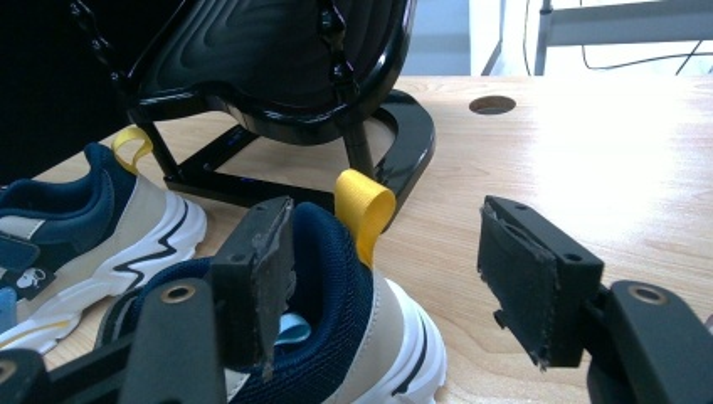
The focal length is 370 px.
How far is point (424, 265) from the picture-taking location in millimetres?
248

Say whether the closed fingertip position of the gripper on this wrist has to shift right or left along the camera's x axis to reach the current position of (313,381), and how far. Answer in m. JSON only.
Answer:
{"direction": "left", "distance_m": 0.023}

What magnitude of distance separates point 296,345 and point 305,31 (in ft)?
0.763

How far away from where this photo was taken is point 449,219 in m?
0.277

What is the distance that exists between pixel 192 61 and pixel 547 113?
34.9 cm

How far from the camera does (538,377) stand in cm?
17.8

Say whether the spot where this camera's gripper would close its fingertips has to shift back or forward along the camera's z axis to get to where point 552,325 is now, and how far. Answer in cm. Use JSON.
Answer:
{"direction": "back", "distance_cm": 4.0}

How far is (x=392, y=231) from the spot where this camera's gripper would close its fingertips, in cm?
16.8

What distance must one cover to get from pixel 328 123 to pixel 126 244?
0.174m

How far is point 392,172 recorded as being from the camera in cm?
32.0

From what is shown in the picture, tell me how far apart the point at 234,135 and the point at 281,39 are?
0.189 meters

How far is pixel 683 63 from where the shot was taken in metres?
1.585

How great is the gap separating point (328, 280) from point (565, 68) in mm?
2026

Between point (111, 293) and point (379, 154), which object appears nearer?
point (111, 293)

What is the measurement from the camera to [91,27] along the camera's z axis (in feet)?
1.008

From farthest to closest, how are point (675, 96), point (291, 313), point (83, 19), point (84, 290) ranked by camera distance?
point (675, 96)
point (83, 19)
point (84, 290)
point (291, 313)

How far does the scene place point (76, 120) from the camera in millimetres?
850

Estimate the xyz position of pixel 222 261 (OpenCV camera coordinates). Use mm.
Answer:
(-26, 11, 71)

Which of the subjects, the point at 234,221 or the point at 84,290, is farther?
the point at 234,221

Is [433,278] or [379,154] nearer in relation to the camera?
[433,278]

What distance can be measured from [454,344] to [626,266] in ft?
0.378

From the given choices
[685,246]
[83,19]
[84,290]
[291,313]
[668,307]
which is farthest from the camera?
[83,19]

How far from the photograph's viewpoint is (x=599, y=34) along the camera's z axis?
138.9 cm

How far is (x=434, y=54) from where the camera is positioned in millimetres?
1665

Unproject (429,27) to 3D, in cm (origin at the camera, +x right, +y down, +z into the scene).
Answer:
(33.0, -77.1, 160.3)

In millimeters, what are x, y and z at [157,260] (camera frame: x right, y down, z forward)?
(-150, 44, 275)

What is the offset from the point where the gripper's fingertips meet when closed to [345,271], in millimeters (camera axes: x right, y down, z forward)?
(-12, 16, 16)
